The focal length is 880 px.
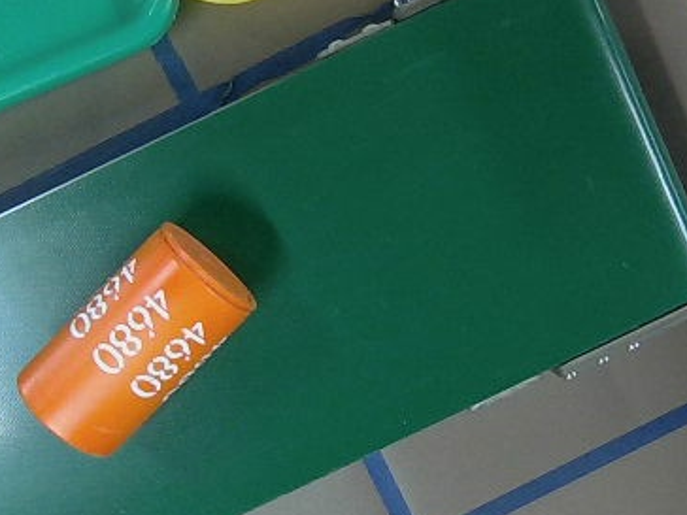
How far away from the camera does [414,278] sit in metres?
0.352

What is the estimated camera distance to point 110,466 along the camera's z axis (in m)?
0.354

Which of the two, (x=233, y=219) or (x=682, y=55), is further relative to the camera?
(x=682, y=55)

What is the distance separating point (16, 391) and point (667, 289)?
0.265 m

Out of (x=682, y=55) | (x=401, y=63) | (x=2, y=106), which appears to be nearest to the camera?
(x=401, y=63)

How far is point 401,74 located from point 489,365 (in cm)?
12.1

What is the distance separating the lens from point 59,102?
413 millimetres

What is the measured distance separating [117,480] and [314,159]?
0.152 m

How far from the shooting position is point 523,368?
1.156 feet

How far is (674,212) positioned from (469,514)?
0.181 meters

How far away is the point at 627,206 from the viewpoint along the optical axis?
0.352m

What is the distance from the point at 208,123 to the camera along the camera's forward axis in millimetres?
346

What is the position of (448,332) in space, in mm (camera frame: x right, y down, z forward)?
(42, 31, 352)

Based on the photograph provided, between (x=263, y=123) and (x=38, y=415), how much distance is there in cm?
13.9

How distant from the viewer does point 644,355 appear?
0.428 metres

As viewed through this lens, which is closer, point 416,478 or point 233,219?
point 233,219

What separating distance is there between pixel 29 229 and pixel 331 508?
195 mm

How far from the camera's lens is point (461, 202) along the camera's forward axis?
0.351 m

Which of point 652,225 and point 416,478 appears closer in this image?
point 652,225

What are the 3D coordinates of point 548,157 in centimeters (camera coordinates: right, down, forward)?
(8.2, -4.0, 35.0)

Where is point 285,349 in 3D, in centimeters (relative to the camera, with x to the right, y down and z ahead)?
(-2.3, 3.7, 35.3)

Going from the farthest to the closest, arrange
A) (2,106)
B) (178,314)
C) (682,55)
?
(682,55) > (2,106) > (178,314)

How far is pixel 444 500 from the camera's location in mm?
429
